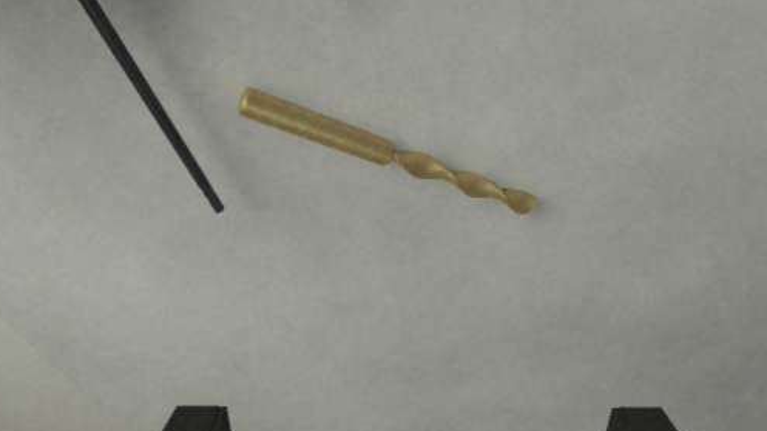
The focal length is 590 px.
Should the hand be moved left or right to match up with the drill bit near (371,147)?

left

Homework: given the wrist camera view, must the robot's hand move up or down to point directly at the drill bit near (371,147)?

up

